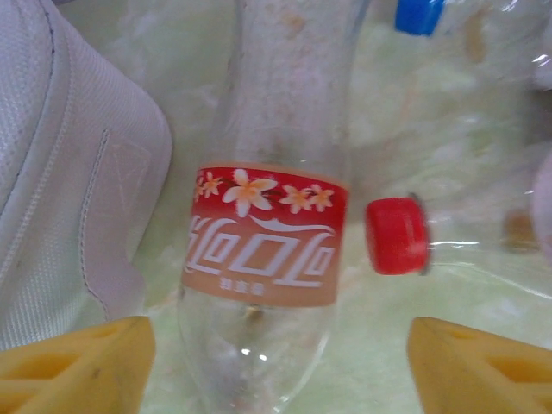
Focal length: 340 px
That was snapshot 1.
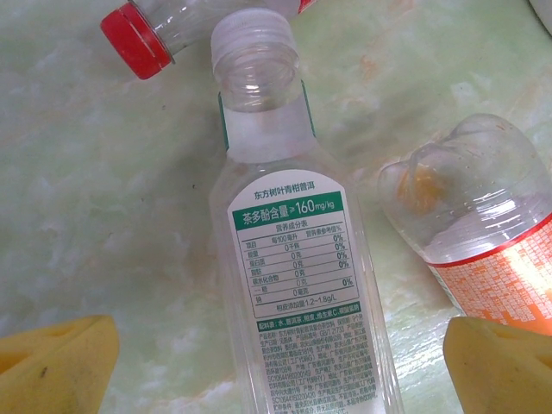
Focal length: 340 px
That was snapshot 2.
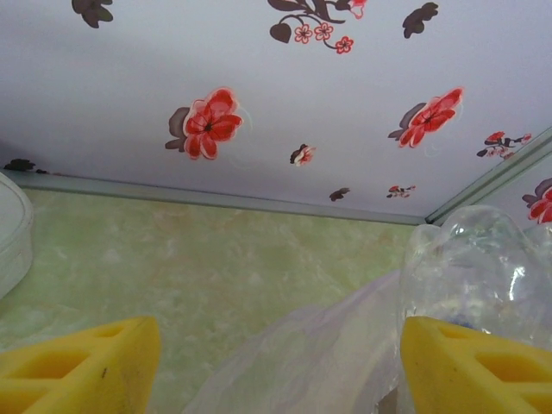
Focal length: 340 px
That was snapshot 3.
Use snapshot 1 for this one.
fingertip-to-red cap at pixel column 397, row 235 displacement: 4.2 centimeters right, 0.4 centimeters up, 3.4 centimeters forward
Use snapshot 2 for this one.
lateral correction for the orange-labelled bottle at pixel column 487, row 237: Right
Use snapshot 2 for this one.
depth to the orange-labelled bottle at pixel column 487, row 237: 12.9 centimeters
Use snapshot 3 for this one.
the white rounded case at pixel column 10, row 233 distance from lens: 27.4 centimeters
